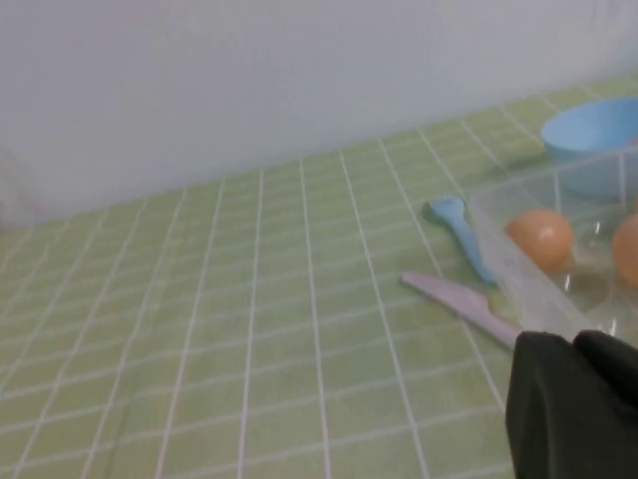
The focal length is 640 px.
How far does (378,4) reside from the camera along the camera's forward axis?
703mm

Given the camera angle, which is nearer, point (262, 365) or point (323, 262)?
point (262, 365)

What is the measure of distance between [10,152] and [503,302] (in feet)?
1.998

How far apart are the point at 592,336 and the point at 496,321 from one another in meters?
0.292

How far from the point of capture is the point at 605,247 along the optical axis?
0.431 meters

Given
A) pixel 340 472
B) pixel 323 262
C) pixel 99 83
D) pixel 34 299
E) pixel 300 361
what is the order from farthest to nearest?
pixel 99 83 > pixel 34 299 > pixel 323 262 > pixel 300 361 > pixel 340 472

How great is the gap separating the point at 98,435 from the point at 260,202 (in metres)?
0.332

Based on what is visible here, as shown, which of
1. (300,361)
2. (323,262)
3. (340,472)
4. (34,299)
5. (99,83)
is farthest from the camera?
(99,83)

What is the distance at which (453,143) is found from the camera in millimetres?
690

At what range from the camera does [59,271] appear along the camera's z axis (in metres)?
0.669

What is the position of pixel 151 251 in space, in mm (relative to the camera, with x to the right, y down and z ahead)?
(-169, 12, 652)

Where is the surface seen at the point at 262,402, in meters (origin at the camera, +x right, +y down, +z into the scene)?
(-0.035, 0.100, 0.395)

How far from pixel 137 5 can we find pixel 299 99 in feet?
0.651

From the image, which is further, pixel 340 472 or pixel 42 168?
pixel 42 168

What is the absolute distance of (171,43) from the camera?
708mm

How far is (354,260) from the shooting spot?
1.712 ft

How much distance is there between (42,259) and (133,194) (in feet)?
0.442

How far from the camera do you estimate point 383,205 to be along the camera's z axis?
1.969 feet

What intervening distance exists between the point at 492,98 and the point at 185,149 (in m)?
0.369

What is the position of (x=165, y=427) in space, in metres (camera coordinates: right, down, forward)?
(-0.095, 0.116, 0.399)

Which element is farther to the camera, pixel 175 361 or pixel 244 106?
pixel 244 106

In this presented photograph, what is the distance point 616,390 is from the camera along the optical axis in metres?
0.092

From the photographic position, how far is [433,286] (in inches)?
17.75
